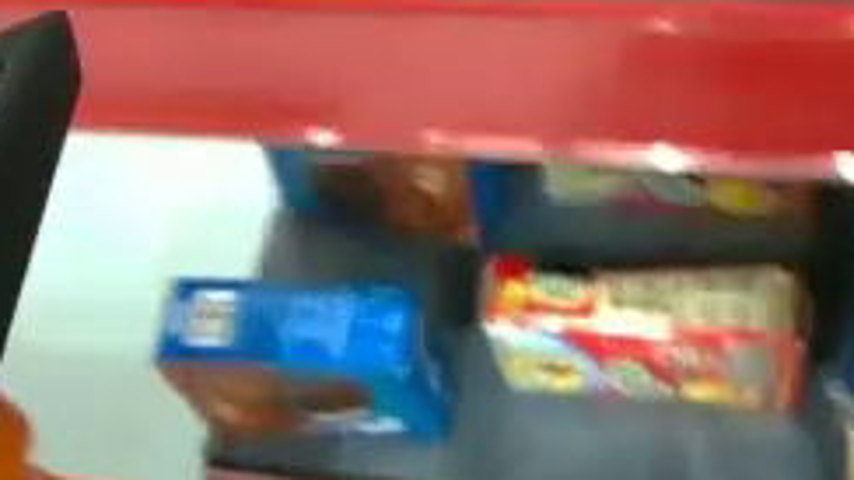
(1) To push the dark blue cracker box at (295,359) off the nearer of the photo's left and right edges, which side of it do I poke, right or left?
[A] left [B] right
Solution: [B]
(2) To move the dark blue cracker box at (295,359) away from the middle of the image, do I slide it left or right?
[A] right [B] left
Solution: [B]
